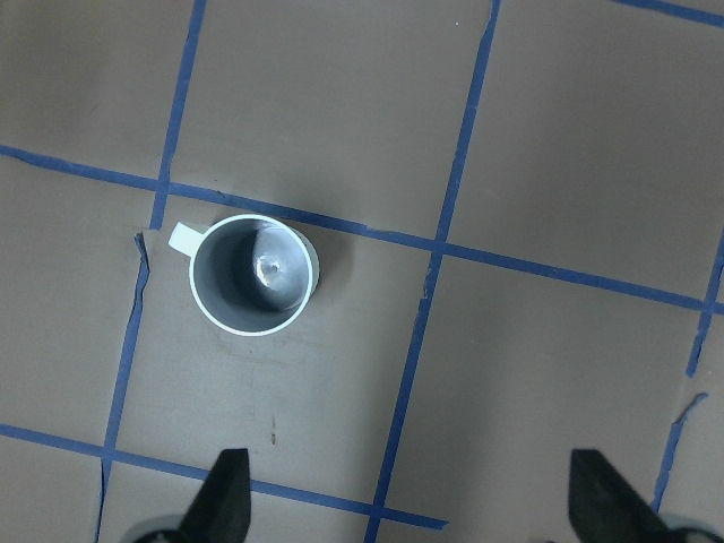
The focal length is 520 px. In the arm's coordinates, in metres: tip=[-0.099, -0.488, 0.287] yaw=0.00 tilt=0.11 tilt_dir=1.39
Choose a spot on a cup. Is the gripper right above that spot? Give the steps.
Cup: at (252, 268)
Where the gripper would land: (376, 337)
Error right in the image ≈ -0.104 m
Error up in the image ≈ 0.062 m
Image right, in the arm's axes = (cos(yaw), sin(yaw)) = (cos(0.00), sin(0.00)) = (1.000, 0.000)
Image up, in the arm's axes = (-sin(yaw), cos(yaw)) = (0.000, 1.000)
Move = error right * image right + error up * image up = -0.104 * (1.000, 0.000) + 0.062 * (0.000, 1.000) = (-0.104, 0.062) m
New position = tip + move = (-0.099, -0.488) + (-0.104, 0.062) = (-0.203, -0.426) m
Distance to move = sqrt((-0.104)^2 + 0.062^2) = 0.121 m
Lined up (within 0.02 m)? 0.121 >= 0.02, so no
